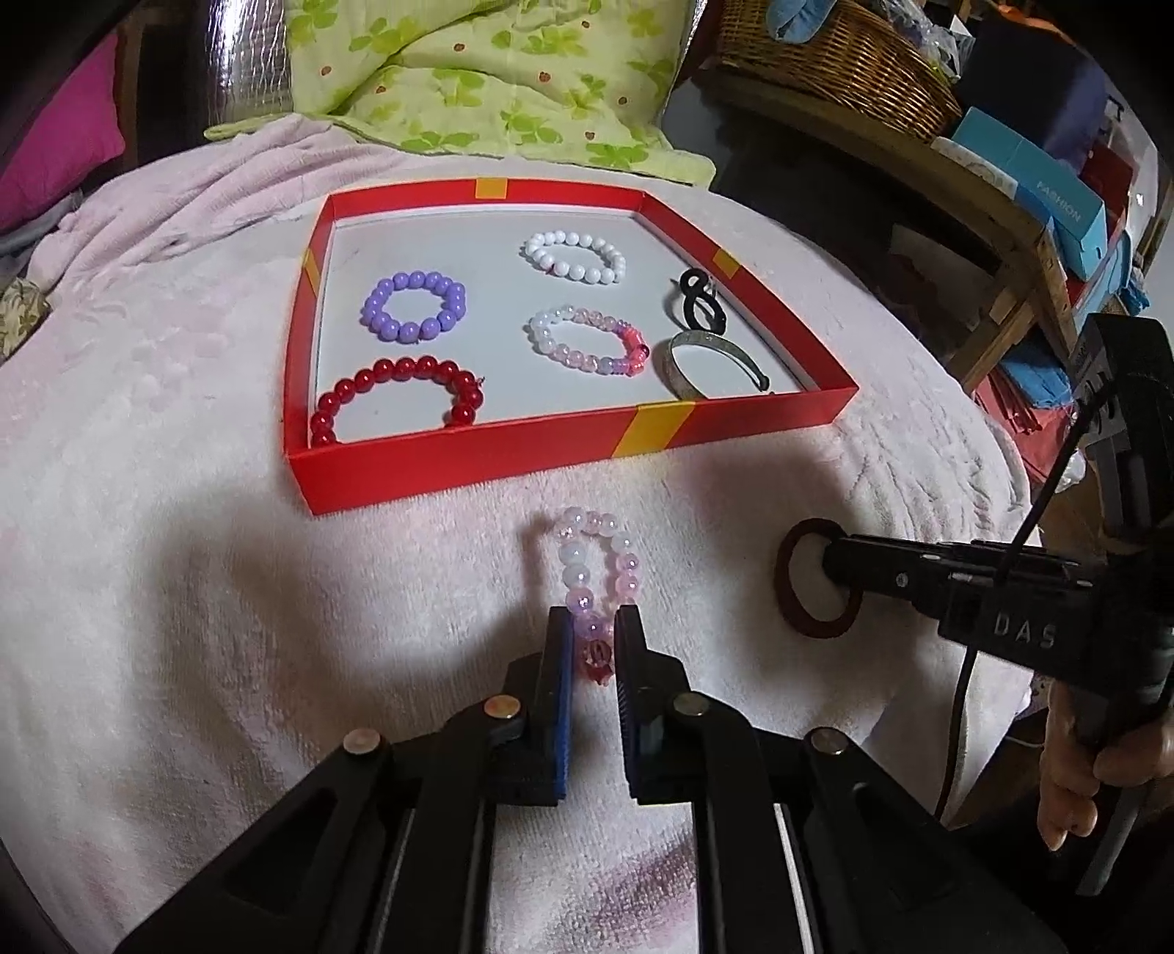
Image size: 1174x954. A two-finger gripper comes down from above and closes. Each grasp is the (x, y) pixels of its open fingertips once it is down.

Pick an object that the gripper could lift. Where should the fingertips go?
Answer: [[511, 361], [655, 333]]

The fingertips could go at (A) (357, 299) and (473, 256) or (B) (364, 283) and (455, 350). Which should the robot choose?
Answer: B

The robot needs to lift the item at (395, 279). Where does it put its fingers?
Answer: [[389, 274], [453, 349]]

